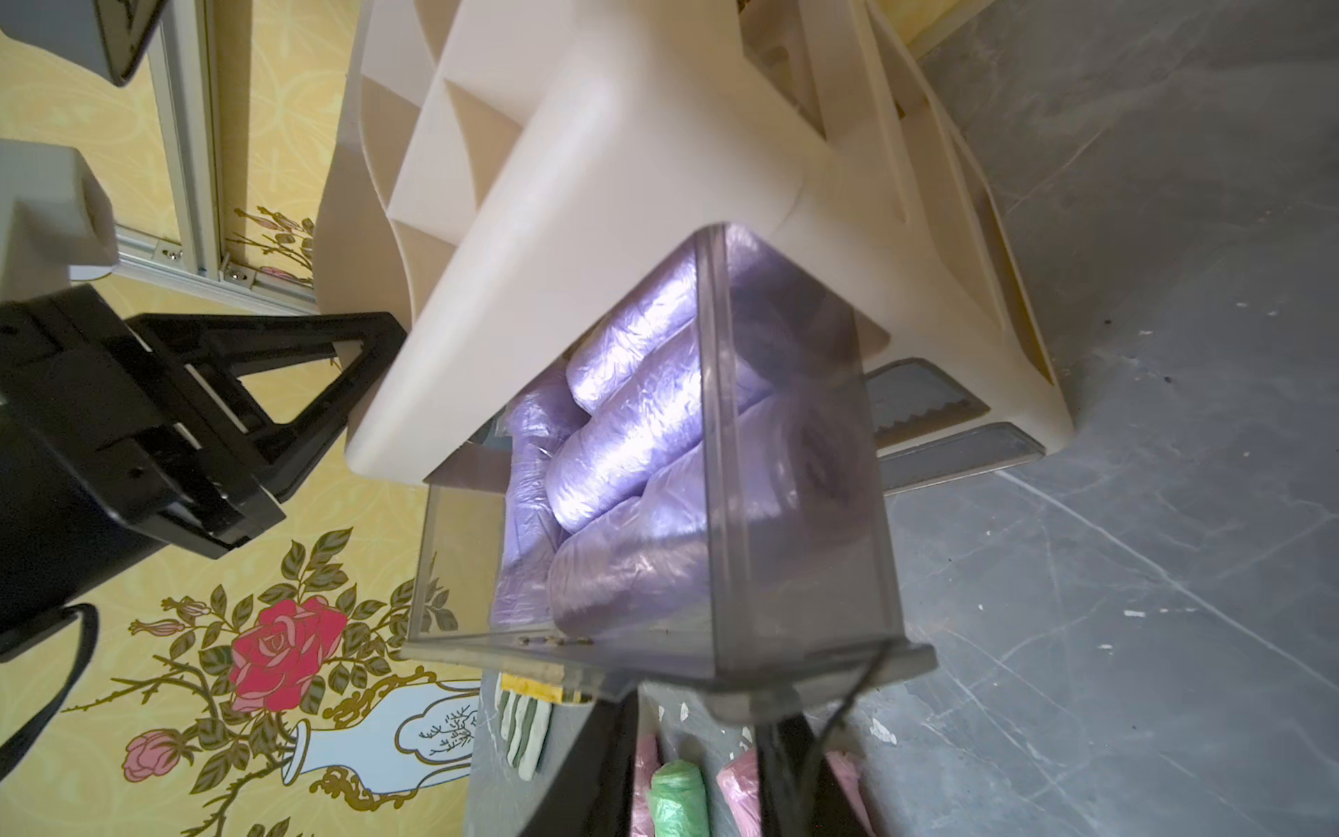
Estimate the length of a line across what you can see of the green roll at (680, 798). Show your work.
Physical span ~ 4.0 cm
Edges: (649, 801), (706, 797)
Span in the image = sqrt((706 - 649)**2 + (801 - 797)**2) = 57 px
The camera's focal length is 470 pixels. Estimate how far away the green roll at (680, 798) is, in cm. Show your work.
Depth = focal length * physical span / span in the image = 470 * 4.0 / 57 = 33.0 cm
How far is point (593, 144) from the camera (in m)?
0.071
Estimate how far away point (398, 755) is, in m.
0.661
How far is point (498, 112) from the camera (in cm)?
11.9
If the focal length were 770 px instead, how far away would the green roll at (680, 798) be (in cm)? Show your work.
Depth = focal length * physical span / span in the image = 770 * 4.0 / 57 = 54.0 cm
